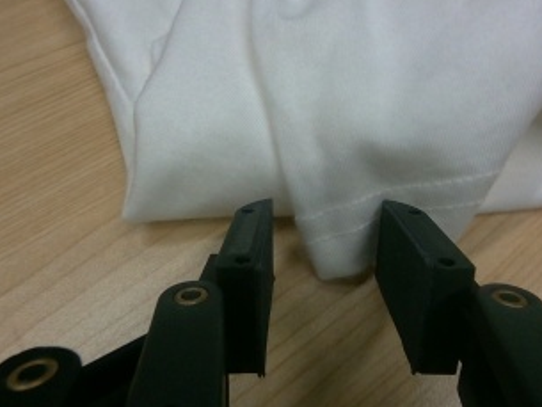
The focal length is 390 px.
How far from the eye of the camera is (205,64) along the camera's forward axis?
0.096m

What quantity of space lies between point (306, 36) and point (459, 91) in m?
0.038

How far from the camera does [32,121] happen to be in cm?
14.8

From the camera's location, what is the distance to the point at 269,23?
0.096 m

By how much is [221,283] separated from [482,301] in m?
0.045

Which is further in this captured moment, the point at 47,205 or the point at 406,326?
the point at 47,205

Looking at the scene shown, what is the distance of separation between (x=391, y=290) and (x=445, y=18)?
0.063 metres

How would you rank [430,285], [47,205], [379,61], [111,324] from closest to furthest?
[430,285], [379,61], [111,324], [47,205]

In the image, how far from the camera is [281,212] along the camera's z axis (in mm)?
101

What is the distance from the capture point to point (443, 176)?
8.5 centimetres

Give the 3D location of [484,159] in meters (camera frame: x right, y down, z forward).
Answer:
(0.047, -0.010, 0.083)

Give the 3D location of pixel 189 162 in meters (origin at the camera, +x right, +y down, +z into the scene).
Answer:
(-0.022, -0.011, 0.107)

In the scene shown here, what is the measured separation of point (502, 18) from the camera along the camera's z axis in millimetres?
89

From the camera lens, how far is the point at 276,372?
101mm

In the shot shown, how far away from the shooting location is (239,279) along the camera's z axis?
0.230 ft

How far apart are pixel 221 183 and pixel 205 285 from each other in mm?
43

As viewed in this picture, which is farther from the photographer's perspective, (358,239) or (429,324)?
(358,239)

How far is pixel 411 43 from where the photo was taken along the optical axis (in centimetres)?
8.6

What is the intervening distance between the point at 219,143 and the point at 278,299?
0.153 feet

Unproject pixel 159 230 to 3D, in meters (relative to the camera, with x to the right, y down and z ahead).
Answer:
(-0.035, 0.008, 0.122)

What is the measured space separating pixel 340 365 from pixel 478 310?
0.048 metres

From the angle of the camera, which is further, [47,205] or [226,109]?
[47,205]

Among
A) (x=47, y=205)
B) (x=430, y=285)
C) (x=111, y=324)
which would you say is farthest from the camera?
(x=47, y=205)
